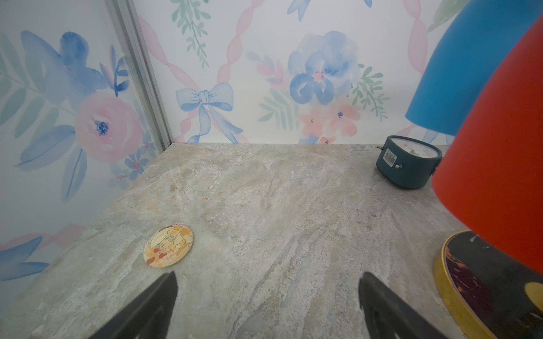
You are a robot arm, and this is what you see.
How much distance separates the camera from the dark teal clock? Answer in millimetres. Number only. 301
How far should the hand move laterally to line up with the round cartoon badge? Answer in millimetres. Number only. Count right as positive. -121
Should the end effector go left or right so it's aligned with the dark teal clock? right
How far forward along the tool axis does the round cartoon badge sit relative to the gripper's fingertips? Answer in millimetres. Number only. 114
